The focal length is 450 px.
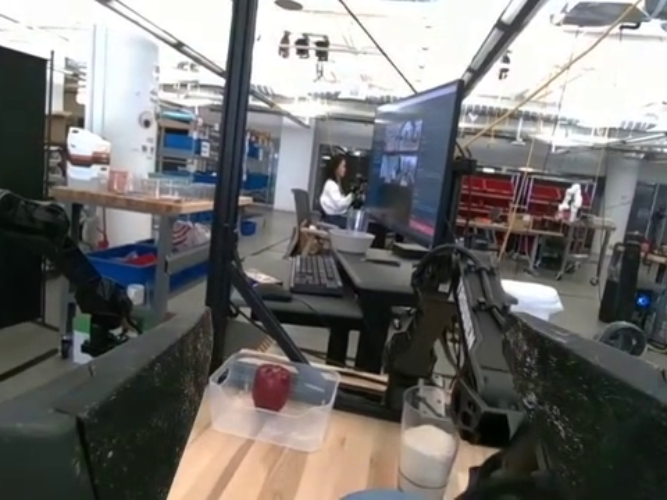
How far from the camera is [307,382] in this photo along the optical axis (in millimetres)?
812

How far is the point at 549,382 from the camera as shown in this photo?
0.096 meters

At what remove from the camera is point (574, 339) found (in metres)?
0.090

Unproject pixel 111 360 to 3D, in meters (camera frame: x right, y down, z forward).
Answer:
(-0.038, 0.019, 0.075)

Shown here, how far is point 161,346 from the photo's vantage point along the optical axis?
0.283 ft

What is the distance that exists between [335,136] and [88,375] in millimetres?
5143

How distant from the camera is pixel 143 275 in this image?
266.4cm

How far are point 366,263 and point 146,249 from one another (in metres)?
2.188

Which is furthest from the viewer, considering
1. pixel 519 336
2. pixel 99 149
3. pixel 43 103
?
pixel 43 103

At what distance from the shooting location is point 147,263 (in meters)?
2.772

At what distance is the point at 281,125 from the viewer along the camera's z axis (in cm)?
505.3

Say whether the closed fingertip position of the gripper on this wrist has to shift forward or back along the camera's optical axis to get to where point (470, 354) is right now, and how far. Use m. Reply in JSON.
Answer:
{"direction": "forward", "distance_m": 0.263}

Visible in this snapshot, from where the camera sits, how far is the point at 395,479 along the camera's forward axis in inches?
25.82

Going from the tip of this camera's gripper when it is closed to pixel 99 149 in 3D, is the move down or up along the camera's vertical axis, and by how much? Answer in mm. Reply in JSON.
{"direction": "up", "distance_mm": 613}

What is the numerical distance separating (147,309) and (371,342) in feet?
5.908

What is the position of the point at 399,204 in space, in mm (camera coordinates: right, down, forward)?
(209, -144, 1452)

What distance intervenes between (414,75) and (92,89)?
3.178 metres

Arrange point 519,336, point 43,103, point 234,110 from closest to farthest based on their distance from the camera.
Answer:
point 519,336 < point 234,110 < point 43,103

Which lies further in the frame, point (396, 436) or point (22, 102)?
point (22, 102)

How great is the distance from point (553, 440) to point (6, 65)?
3.416 metres

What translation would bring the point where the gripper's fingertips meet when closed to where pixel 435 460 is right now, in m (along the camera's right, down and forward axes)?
(0.121, 0.246, 0.457)

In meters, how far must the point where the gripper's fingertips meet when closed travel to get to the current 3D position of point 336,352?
1.214

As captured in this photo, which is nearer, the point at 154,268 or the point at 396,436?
the point at 396,436

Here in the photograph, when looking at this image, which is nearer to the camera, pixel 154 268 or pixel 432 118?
pixel 432 118

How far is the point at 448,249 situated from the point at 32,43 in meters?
5.165

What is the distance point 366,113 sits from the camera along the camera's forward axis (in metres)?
4.963

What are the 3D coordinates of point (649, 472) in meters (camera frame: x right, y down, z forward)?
(0.050, 0.035, 0.072)
